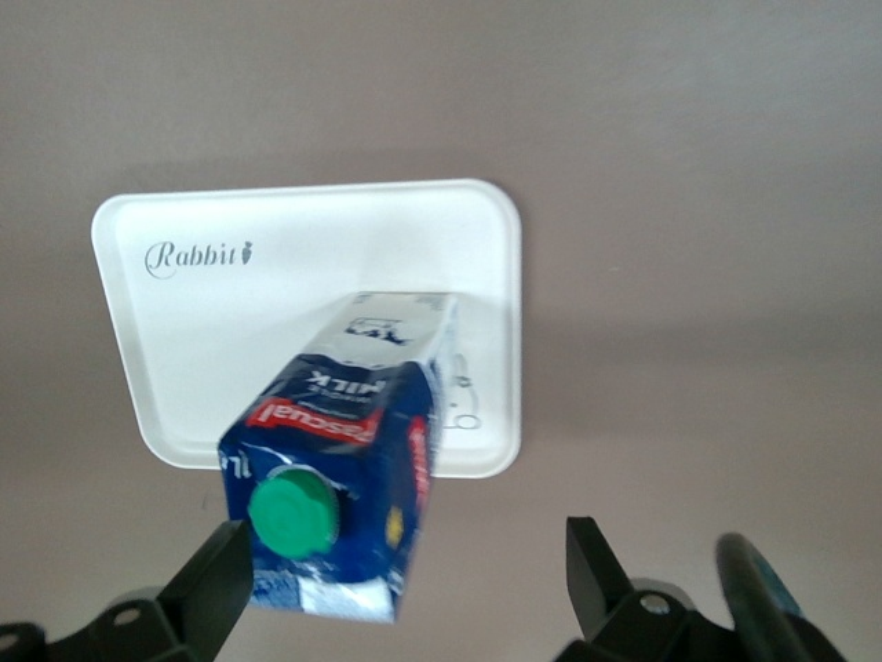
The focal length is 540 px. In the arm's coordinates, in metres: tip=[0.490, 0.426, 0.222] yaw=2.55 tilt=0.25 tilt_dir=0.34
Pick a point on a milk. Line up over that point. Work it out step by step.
Milk: pixel (346, 457)
Spot straight below the gripper: (473, 319)
Offset right in the image ≈ -0.028 m
Offset up in the image ≈ 0.006 m, ignoring height (the point only appears below the landing spot because of the viewpoint)
Image right, in the arm's axes = (cos(yaw), sin(yaw)) = (cos(2.55), sin(2.55)) = (-0.830, 0.558)
Image up, in the arm's axes = (-sin(yaw), cos(yaw)) = (-0.558, -0.830)
Move = offset right · image right + offset up · image up = -0.028 · (-0.830, 0.558) + 0.006 · (-0.558, -0.830) = (0.020, -0.021) m
Goal = tip + move = (0.490, 0.426) + (0.020, -0.021) = (0.510, 0.405) m
Length of the move = √(0.020² + (-0.021)²) = 0.029 m
Lined up already (within 0.02 m)? 0.029 ≥ 0.02, so no
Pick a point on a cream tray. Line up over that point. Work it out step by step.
Cream tray: pixel (277, 276)
Spot straight below the gripper: (473, 319)
Offset right in the image ≈ -0.140 m
Offset up in the image ≈ 0.029 m
Image right, in the arm's axes = (cos(yaw), sin(yaw)) = (cos(2.55), sin(2.55)) = (-0.830, 0.558)
Image up, in the arm's axes = (-sin(yaw), cos(yaw)) = (-0.558, -0.830)
Move = offset right · image right + offset up · image up = -0.140 · (-0.830, 0.558) + 0.029 · (-0.558, -0.830) = (0.100, -0.102) m
Goal = tip + move = (0.490, 0.426) + (0.100, -0.102) = (0.590, 0.324) m
Length of the move = √(0.100² + (-0.102)²) = 0.143 m
Lined up already (within 0.02 m)? 0.143 ≥ 0.02, so no
